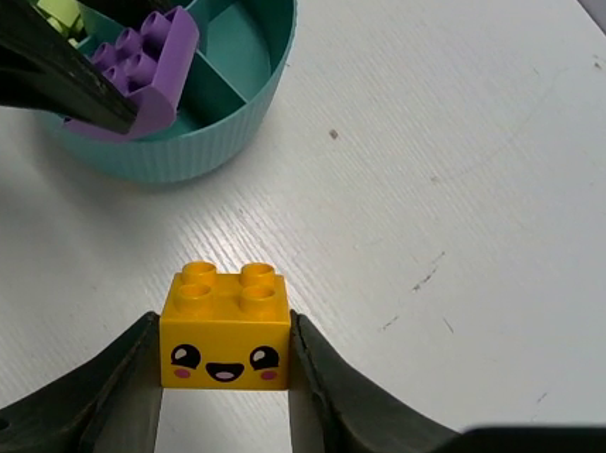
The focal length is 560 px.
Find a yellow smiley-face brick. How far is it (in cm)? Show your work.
Pixel: (226, 321)
Endpoints: (160, 325), (290, 325)
Size in the image = 290 - 160 = 130 px
True size ≈ 3.1 cm
Distance from the camera = focal length * true size / size in the image = 560 * 3.1 / 130 = 13.4 cm
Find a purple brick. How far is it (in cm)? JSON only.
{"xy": [147, 62], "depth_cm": 17.6}
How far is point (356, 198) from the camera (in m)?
0.359
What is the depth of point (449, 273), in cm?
35.8
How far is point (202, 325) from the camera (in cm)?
13.1
